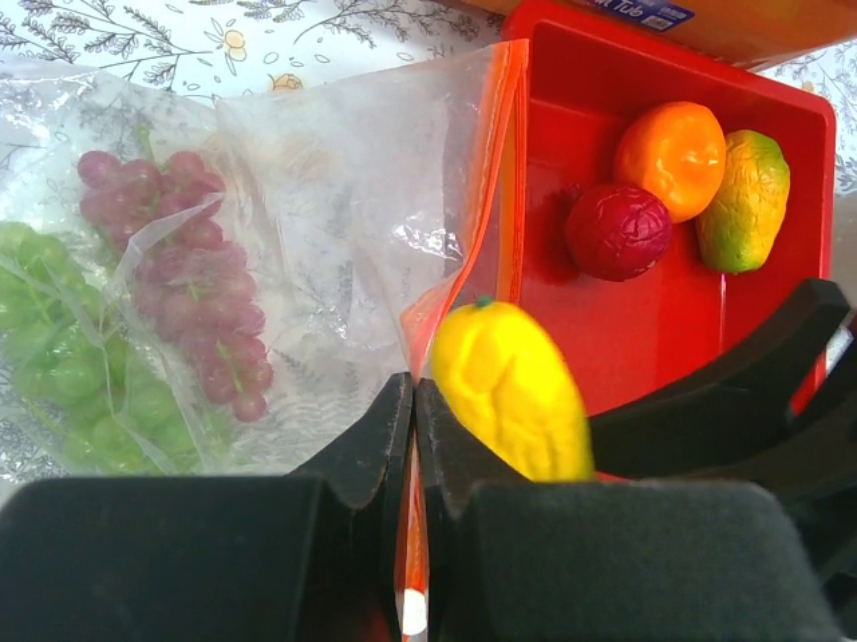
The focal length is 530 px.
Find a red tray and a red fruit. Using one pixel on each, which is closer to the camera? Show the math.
Red tray: at (635, 335), depth ≈ 41.4 cm
Red fruit: at (617, 226), depth ≈ 33.1 cm
Compare the depths: 33.1 < 41.4
Closer: red fruit
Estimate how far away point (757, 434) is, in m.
0.193
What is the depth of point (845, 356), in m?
0.164
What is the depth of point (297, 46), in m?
0.311
